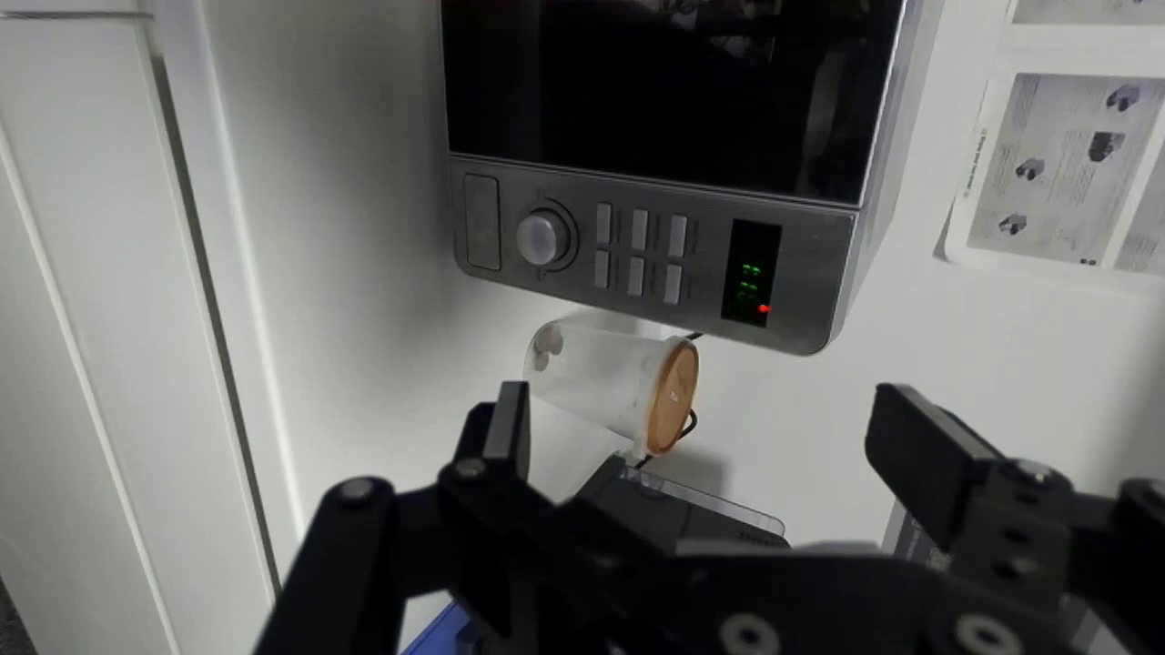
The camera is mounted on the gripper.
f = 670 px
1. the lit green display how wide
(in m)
0.022
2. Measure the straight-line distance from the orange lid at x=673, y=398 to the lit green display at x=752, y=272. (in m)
0.227
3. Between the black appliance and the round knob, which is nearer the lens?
round knob
